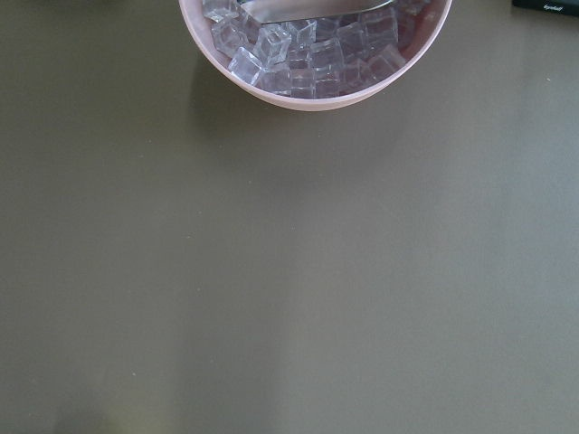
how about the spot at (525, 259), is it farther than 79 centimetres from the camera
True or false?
False.
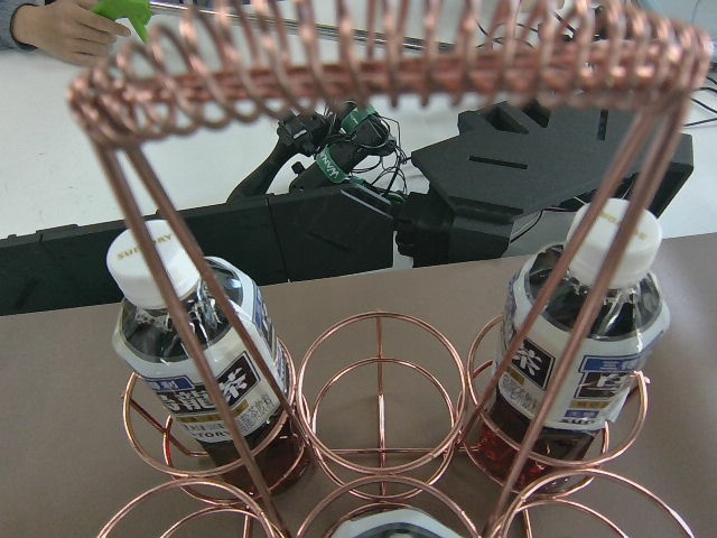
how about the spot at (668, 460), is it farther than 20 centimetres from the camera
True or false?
True.
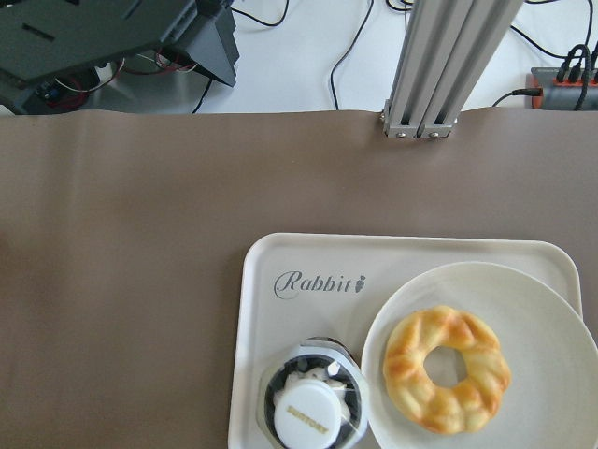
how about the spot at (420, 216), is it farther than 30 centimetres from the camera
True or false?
True.
